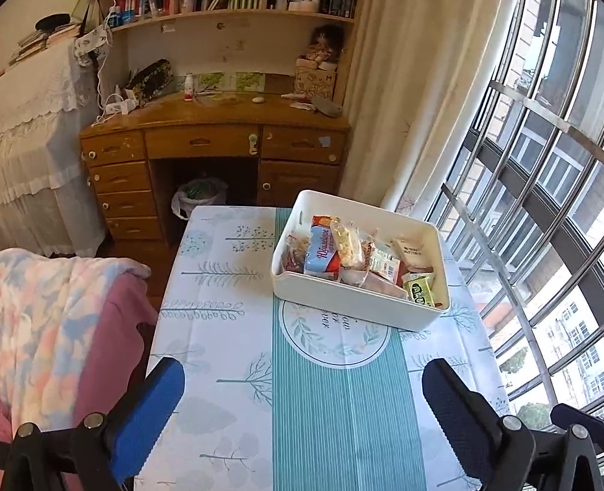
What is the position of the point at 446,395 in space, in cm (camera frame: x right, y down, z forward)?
(5.4, 5.3, 8.4)

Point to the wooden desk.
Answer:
(214, 124)

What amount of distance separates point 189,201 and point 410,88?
1.201 m

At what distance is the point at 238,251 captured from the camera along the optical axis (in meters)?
0.590

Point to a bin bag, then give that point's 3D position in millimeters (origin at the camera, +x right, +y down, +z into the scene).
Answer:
(200, 193), at (-546, -292, 1470)

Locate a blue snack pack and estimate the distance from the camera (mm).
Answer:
(323,256), 498 mm

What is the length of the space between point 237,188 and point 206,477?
1.501 meters

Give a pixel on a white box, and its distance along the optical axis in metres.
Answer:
(348, 307), 0.479 metres

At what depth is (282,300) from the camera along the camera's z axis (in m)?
0.515

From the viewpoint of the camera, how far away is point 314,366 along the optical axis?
1.400 feet

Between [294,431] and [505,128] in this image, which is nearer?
[294,431]

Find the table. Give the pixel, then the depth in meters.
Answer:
[228,429], 0.334 meters

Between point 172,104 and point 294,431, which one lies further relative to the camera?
point 172,104

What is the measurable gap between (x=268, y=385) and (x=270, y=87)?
149.0 centimetres

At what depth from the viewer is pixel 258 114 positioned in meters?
1.070

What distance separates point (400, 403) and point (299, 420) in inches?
6.66

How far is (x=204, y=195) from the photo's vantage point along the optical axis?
1.466 metres

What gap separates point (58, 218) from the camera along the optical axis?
1.063 metres

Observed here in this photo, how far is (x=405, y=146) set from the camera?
620 millimetres

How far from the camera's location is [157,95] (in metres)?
1.232

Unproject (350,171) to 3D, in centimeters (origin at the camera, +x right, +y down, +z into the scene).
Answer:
(18.3, -28.4, 105.8)
